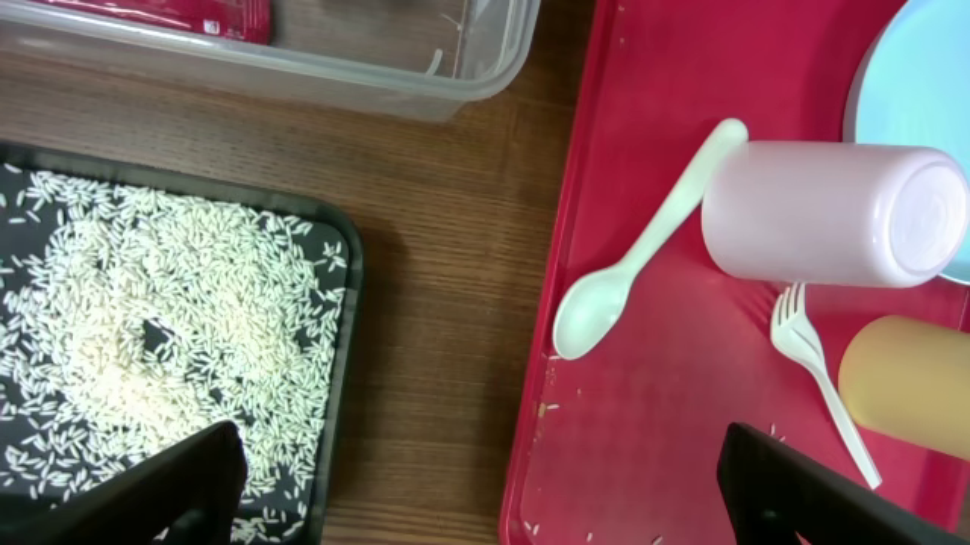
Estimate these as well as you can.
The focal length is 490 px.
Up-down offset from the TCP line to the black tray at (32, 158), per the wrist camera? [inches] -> up 1.0
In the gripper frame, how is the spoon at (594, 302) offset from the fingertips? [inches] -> right 2.3, down 2.2, forward 6.2
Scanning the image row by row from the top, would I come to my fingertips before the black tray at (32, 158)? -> no
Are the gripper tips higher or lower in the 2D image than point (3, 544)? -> higher
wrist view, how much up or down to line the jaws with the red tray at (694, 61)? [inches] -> up 2.3
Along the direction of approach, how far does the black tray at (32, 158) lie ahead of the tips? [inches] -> 5.5
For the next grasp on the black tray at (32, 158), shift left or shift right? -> left
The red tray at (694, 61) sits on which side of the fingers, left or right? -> right
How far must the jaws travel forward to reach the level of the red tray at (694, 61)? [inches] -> 8.7
